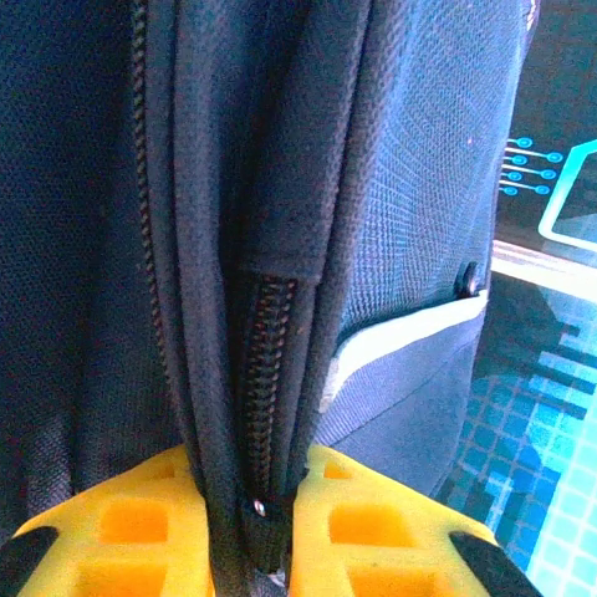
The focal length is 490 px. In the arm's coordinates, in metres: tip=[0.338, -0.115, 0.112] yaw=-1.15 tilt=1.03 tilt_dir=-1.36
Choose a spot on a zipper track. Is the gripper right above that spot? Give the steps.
Zipper track: pixel (270, 348)
Going straight down, the gripper lands at: (178, 435)
Gap right in the picture ≈ 0.000 m
Gap up in the picture ≈ 0.035 m
Picture right, in the arm's axes = (cos(yaw), sin(yaw)) = (cos(-1.15), sin(-1.15)) = (0.408, -0.913)
Picture up, in the arm's axes = (-sin(yaw), cos(yaw)) = (0.913, 0.408)
Move = gap right · picture right + gap up · picture up = 0.000 · (0.408, -0.913) + 0.035 · (0.913, 0.408) = (0.032, 0.014) m
Target = tip + move = (0.338, -0.115) + (0.032, 0.014) = (0.370, -0.101) m
Distance to move = √(0.032² + 0.014²) = 0.035 m
Lined up (within 0.02 m)? 0.035 ≥ 0.02, so no
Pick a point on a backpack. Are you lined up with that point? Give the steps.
Backpack: pixel (35, 187)
Going straight down, the gripper lands at: (178, 435)
Gap right in the picture ≈ 0.003 m
Gap up in the picture ≈ 0.048 m
Picture right, in the arm's axes = (cos(yaw), sin(yaw)) = (cos(-1.15), sin(-1.15)) = (0.408, -0.913)
Picture up, in the arm's axes = (-sin(yaw), cos(yaw)) = (0.913, 0.408)
Move = gap right · picture right + gap up · picture up = 0.003 · (0.408, -0.913) + 0.048 · (0.913, 0.408) = (0.045, 0.017) m
Target = tip + move = (0.338, -0.115) + (0.045, 0.017) = (0.383, -0.098) m
Distance to move = √(0.045² + 0.017²) = 0.048 m
Lined up (within 0.02 m)? 0.048 ≥ 0.02, so no
